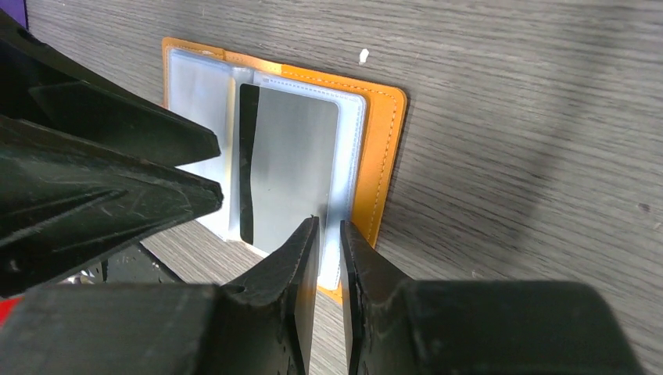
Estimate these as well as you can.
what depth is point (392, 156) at 13.2 centimeters
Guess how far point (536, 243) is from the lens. 11.1 centimeters
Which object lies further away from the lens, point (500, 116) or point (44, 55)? point (44, 55)
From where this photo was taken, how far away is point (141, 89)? 23.4 centimeters
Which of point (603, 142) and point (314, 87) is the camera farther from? point (314, 87)
